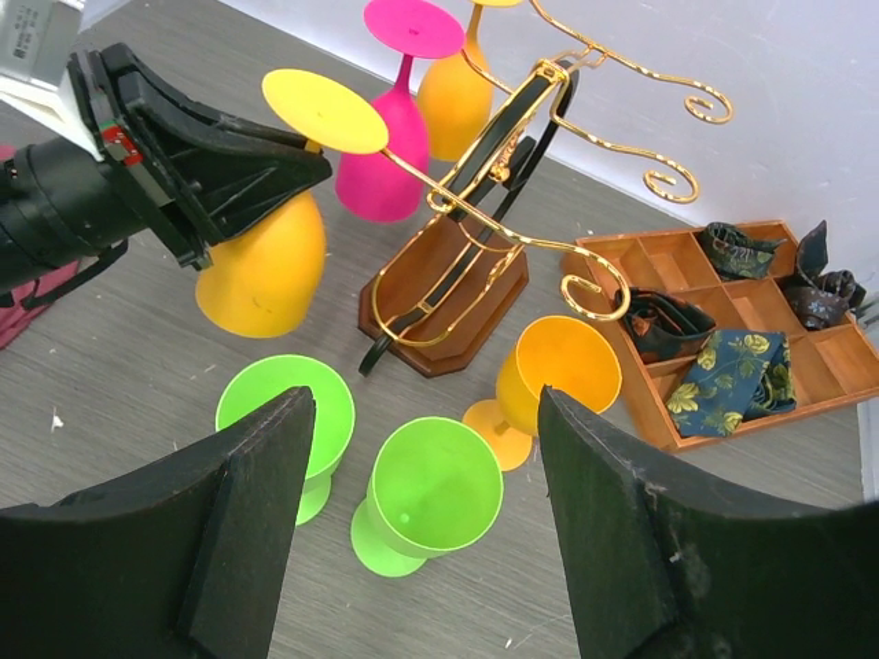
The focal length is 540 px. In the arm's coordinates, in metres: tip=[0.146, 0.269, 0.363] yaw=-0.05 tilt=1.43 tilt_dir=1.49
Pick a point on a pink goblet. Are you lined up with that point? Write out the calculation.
Pink goblet: at (374, 188)
Going straight down, the gripper lands at: (342, 578)
Error right in the picture ≈ -0.008 m (as if seen from straight overhead; perspective puts the point's pixel right of the landing spot)
Error up in the picture ≈ 0.290 m
Picture right, in the arm's axes = (cos(yaw), sin(yaw)) = (cos(-0.05), sin(-0.05)) = (0.999, -0.050)
Picture up, in the arm's axes = (-sin(yaw), cos(yaw)) = (0.050, 0.999)
Move = error right * picture right + error up * picture up = -0.008 * (0.999, -0.050) + 0.290 * (0.050, 0.999) = (0.007, 0.290) m
Goal = tip + move = (0.146, 0.269) + (0.007, 0.290) = (0.153, 0.559) m
Length of the move = sqrt(0.007^2 + 0.290^2) = 0.290 m
Lined up (within 0.02 m)? 0.290 >= 0.02, so no
